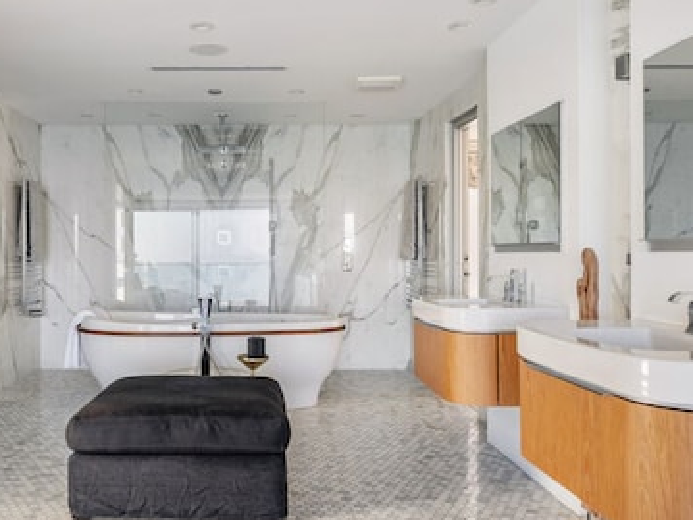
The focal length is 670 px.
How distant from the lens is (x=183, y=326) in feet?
15.9

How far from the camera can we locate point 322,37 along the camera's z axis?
13.1 feet

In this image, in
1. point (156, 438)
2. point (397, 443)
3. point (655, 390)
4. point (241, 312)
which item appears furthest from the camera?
point (241, 312)

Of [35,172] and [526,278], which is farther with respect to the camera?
[35,172]

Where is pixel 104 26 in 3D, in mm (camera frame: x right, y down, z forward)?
(-1362, -1323, 3606)

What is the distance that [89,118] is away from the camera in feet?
19.7

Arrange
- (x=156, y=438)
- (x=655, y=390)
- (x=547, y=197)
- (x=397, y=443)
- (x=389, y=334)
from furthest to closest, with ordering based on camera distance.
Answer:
(x=389, y=334) → (x=397, y=443) → (x=547, y=197) → (x=156, y=438) → (x=655, y=390)

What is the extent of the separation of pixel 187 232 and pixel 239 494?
2973 millimetres

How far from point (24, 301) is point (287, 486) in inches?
152

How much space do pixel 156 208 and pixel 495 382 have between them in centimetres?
328

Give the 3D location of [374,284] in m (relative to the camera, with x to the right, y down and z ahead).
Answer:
(0.26, 0.24, 6.85)

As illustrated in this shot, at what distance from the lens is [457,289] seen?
5.80m

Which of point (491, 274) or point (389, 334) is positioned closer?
point (491, 274)

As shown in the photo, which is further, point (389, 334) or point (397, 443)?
point (389, 334)

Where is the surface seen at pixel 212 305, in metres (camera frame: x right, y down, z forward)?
(-1.10, 0.37, 5.36)

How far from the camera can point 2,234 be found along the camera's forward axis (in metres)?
5.45

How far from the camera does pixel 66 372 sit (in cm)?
625

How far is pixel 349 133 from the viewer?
6.77 m

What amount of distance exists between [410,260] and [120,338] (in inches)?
118

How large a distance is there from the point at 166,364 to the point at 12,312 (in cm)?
190

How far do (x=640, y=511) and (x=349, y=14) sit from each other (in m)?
2.74

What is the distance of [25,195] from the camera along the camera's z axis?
574cm

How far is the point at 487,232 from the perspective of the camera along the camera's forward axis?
14.4ft
